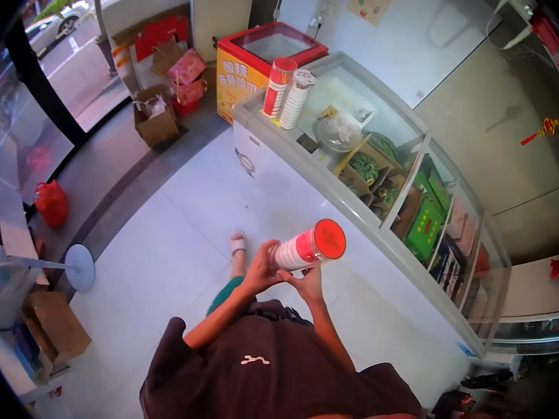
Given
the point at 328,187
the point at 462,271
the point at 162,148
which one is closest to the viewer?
the point at 328,187

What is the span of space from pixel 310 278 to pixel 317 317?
9.8cm

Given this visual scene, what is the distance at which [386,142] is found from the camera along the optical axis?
1211 millimetres

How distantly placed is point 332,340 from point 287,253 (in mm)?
239

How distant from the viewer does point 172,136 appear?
5.049 feet

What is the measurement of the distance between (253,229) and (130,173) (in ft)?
3.650

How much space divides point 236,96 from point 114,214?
1.303 metres

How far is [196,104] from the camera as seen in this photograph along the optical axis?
67.23 inches

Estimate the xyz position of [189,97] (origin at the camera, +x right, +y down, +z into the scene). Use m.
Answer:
(-0.803, -0.984, 1.592)

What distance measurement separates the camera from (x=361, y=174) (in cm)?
113.0

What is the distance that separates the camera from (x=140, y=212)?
1356 mm

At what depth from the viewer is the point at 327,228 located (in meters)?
0.425

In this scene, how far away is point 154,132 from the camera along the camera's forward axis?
54.28 inches

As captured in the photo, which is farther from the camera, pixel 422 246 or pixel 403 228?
pixel 403 228

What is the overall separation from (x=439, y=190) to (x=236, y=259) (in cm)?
143.4

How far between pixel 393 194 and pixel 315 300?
922mm

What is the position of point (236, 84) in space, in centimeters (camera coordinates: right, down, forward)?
(-29.7, -83.4, 125.2)

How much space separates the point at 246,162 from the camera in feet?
3.885

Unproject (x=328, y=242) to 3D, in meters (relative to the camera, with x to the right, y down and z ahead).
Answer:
(0.099, 0.065, 0.421)

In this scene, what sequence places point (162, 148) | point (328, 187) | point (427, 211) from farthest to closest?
point (162, 148)
point (427, 211)
point (328, 187)

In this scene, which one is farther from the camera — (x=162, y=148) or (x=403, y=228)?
(x=162, y=148)

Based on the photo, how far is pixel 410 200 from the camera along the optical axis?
3.883 feet

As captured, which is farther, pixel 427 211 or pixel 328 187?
pixel 427 211
